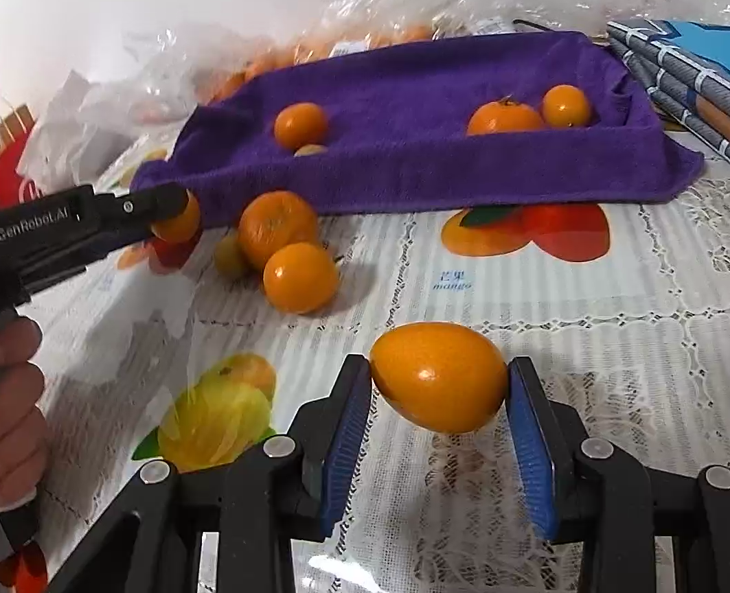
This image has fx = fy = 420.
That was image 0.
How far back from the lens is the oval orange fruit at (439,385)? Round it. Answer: Roughly 0.11m.
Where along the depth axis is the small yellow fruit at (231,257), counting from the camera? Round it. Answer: Roughly 0.21m.
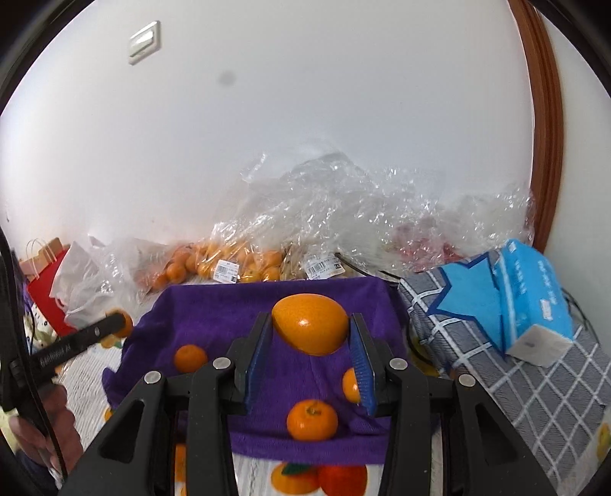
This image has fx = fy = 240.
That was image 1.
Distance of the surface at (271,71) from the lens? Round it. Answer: Roughly 0.29m.
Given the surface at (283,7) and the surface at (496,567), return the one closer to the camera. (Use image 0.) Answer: The surface at (496,567).
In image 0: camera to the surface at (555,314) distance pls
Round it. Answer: Roughly 0.16m.
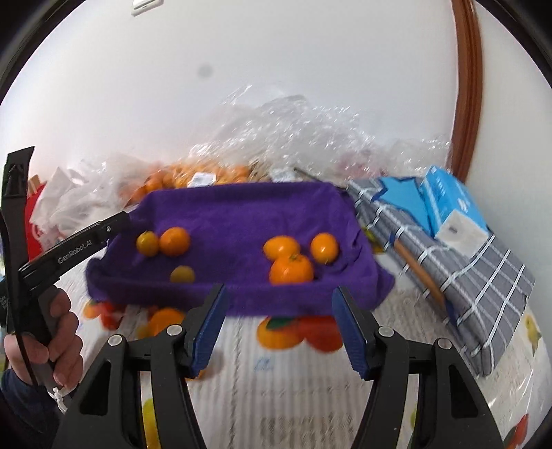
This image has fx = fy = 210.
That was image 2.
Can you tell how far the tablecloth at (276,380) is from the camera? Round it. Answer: Roughly 0.15m.
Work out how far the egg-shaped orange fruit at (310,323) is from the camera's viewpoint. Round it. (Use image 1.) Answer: Roughly 0.11m.
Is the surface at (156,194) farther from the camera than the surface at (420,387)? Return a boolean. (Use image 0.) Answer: True
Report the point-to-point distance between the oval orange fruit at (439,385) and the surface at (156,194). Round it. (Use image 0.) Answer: Roughly 0.17m.
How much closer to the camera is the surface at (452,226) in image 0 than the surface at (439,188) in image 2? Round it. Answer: 0.05m.
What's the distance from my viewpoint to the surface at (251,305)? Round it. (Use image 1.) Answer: Roughly 0.32m.
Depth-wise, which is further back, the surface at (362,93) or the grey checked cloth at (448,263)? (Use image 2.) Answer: The surface at (362,93).
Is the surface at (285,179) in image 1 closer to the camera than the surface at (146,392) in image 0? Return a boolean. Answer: False
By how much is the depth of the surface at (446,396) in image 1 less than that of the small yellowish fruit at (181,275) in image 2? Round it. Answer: 0.15m.
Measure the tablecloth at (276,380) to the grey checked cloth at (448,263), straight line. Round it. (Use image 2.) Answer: Roughly 0.22m.
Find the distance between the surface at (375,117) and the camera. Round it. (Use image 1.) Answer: Roughly 0.33m.
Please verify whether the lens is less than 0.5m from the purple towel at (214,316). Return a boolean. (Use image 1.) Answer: True
